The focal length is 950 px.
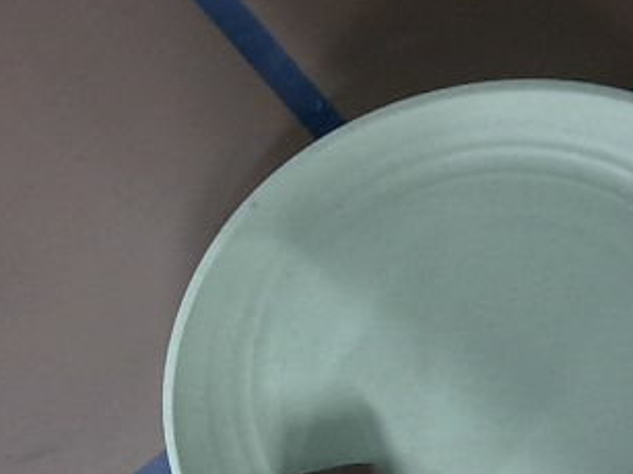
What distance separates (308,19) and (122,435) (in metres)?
0.15

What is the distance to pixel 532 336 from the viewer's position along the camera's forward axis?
28.6 centimetres

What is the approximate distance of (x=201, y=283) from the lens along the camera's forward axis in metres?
0.26

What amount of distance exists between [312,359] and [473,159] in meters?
0.08

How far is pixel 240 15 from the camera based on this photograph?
26.4cm

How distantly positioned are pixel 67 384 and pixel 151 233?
0.06 m

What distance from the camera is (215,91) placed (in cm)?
27.2

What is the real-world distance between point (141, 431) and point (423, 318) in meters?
0.10

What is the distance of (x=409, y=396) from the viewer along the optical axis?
29.6 cm

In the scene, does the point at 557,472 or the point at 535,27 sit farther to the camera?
the point at 557,472

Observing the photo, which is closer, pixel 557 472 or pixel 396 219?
pixel 396 219

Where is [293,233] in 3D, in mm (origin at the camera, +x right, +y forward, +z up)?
(-7, 275, 1)

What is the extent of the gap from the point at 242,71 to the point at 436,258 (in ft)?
0.26

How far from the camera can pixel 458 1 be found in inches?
10.19

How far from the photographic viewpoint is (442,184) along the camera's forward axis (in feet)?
0.89

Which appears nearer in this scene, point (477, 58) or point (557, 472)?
point (477, 58)

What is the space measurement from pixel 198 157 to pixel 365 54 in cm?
5.7

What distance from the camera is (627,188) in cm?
26.8

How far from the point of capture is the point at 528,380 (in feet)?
0.95

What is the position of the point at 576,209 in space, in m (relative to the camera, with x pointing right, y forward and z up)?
(0.074, 0.272, 0.008)

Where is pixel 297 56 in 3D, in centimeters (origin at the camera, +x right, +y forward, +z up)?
(-0.5, 26.7, 5.0)
